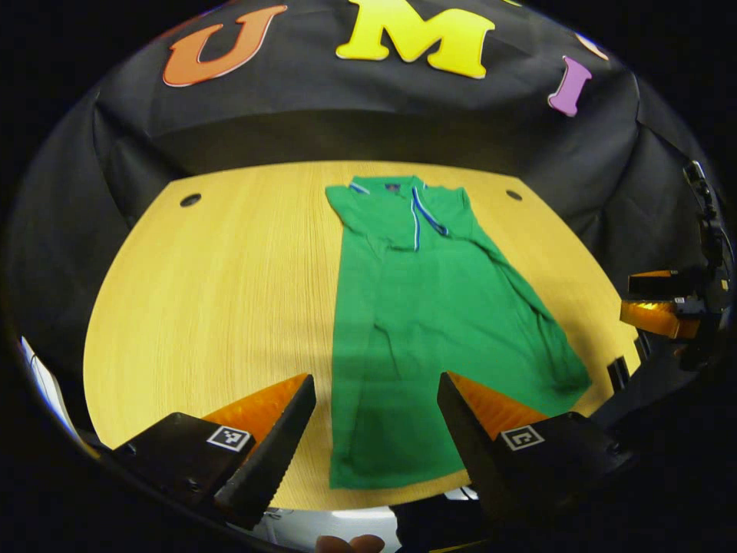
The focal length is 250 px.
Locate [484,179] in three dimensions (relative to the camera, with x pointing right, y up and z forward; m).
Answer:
(0.323, 0.313, 0.585)

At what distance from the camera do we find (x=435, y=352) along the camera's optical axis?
9.78 inches

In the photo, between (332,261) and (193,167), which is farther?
(193,167)

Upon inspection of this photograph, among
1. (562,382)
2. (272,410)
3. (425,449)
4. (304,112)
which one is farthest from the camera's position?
(304,112)

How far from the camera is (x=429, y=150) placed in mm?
540

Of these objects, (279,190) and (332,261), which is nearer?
(332,261)

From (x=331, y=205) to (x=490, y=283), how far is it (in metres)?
0.301

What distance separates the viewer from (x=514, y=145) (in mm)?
509

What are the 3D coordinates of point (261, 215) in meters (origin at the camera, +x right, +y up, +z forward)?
(-0.188, 0.121, 0.390)

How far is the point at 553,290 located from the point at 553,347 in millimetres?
135

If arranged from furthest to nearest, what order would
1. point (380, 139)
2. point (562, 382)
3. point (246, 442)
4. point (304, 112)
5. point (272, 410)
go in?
point (380, 139), point (304, 112), point (562, 382), point (272, 410), point (246, 442)

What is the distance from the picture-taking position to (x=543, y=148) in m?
0.502

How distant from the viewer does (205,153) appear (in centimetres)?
42.2

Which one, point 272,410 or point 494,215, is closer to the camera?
point 272,410

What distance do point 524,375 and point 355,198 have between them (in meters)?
0.423

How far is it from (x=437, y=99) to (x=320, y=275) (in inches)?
20.02

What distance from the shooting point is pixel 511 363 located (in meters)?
0.240

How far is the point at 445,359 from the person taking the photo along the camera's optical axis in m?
0.243

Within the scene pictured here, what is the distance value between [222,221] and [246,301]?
0.209 m

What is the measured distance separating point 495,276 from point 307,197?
363mm

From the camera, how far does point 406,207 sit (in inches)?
17.21

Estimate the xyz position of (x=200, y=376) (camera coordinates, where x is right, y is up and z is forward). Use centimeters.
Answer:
(-18.5, -12.2, 20.1)

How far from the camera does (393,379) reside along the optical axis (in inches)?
8.89
